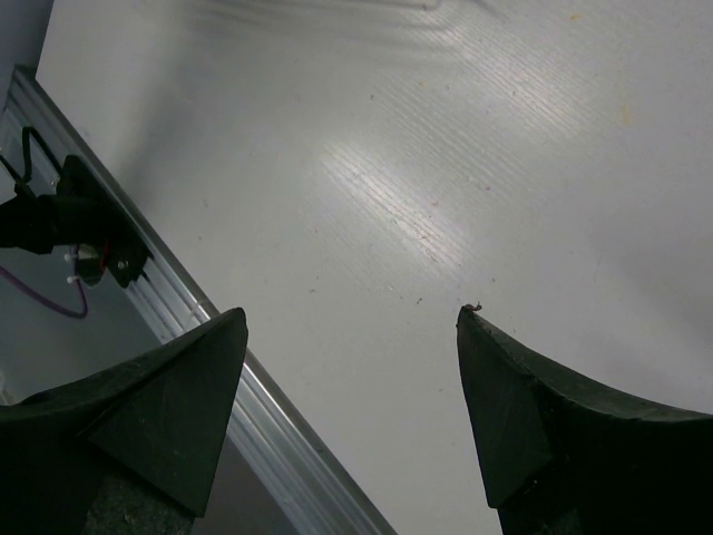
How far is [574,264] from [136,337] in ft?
1.72

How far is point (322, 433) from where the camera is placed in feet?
1.40

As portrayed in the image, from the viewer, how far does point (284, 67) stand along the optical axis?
1.318 ft

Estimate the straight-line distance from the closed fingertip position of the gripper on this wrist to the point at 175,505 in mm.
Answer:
74

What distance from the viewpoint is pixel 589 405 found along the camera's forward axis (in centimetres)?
7.0

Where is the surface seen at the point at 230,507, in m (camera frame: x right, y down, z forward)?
(-0.159, 0.284, 0.509)

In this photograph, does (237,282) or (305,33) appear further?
(237,282)

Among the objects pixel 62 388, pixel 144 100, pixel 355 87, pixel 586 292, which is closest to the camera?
pixel 62 388

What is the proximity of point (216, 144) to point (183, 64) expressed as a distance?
0.10 metres

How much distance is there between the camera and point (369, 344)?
0.39 m

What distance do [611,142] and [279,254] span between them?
29.3cm

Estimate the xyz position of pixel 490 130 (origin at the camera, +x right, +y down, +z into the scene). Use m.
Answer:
(0.090, -0.097, 0.315)

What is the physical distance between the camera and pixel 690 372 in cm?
27.0

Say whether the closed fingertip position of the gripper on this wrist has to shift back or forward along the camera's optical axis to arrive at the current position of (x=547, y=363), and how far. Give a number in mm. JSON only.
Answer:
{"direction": "back", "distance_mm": 53}

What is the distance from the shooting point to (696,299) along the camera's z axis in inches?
10.39

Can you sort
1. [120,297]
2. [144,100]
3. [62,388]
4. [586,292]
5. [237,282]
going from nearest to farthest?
[62,388], [586,292], [237,282], [144,100], [120,297]

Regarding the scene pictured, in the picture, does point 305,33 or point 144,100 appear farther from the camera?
point 144,100

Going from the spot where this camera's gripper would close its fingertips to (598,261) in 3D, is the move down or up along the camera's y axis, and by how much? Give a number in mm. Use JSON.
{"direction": "up", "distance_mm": 21}

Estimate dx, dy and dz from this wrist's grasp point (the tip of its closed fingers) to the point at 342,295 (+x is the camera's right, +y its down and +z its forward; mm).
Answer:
(-15, 9, 248)

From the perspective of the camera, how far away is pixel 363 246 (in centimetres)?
38.0

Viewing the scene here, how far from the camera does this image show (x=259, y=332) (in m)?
0.46

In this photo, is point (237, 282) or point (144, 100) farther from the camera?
point (144, 100)

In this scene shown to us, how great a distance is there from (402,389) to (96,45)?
561 millimetres

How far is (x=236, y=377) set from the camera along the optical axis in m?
0.14

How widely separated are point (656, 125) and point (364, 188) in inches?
8.25

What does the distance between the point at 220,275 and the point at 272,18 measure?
26.1cm

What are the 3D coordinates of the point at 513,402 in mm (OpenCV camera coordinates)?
(31, 28, 90)
